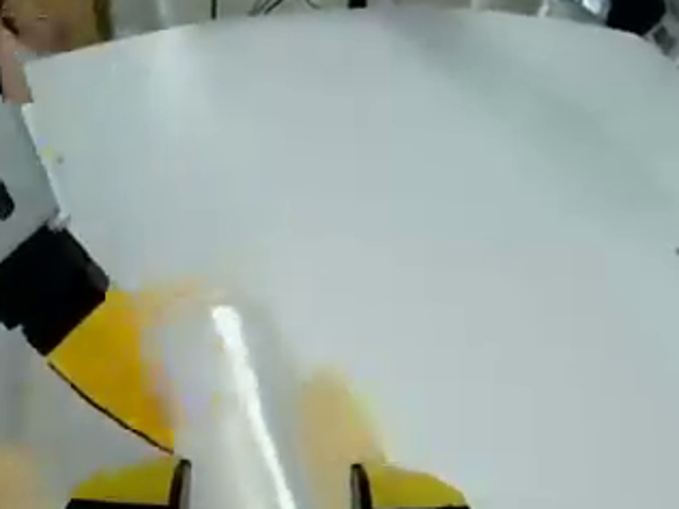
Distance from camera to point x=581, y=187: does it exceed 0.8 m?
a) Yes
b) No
b
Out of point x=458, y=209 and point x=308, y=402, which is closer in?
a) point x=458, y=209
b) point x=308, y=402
b
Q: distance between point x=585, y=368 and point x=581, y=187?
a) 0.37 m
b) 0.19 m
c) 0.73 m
b
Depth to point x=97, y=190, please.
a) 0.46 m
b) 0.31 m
b
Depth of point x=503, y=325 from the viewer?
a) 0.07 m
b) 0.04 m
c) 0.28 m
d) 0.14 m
c
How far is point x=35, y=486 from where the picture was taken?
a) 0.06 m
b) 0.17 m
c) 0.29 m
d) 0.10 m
b
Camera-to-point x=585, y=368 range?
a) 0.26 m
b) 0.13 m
a
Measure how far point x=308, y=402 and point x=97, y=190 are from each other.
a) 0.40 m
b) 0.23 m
b
